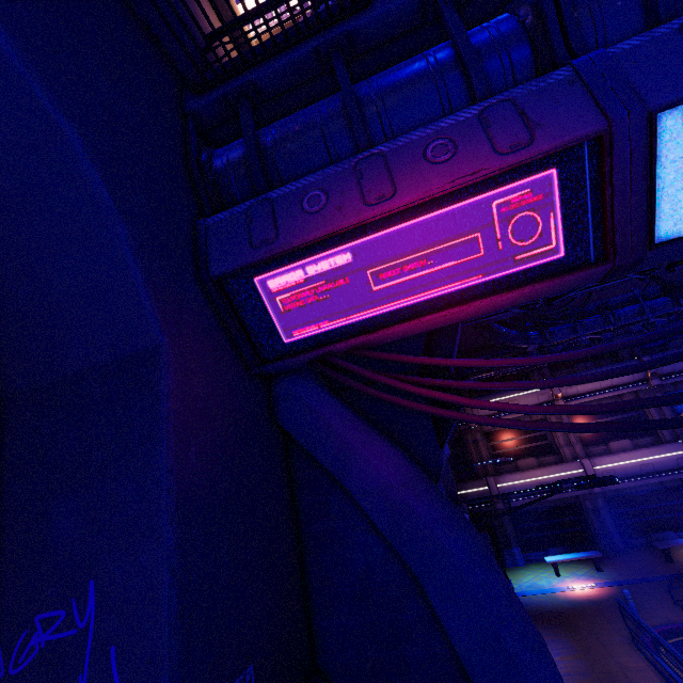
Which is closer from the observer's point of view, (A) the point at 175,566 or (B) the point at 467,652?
(A) the point at 175,566

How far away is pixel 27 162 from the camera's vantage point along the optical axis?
3.32m

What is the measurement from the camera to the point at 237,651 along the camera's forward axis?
325cm

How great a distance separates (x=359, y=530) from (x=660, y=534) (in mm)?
22057

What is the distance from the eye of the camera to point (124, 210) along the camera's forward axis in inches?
138

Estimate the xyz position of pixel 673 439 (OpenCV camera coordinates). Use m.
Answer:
(18.01, 5.29, 18.50)

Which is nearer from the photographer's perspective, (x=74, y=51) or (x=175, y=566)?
(x=175, y=566)

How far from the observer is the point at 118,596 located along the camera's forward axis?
2889 millimetres

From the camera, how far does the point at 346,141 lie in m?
4.72

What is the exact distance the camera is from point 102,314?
3.62 metres

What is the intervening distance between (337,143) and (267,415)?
4018 mm

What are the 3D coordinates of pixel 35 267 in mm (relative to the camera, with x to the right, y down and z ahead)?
(-3301, -801, 3688)

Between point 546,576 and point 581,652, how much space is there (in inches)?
265

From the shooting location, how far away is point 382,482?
4.53 m

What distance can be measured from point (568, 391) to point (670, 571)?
882 cm

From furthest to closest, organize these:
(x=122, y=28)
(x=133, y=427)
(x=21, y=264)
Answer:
1. (x=122, y=28)
2. (x=21, y=264)
3. (x=133, y=427)

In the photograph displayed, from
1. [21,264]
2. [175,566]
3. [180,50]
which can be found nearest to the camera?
[175,566]

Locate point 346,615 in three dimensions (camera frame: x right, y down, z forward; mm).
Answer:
(63, 3613, 4508)

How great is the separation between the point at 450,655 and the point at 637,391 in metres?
22.1

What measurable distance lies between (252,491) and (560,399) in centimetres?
2109

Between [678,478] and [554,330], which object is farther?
[678,478]

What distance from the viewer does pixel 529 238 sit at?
3984 millimetres

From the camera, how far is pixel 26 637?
3.04 m
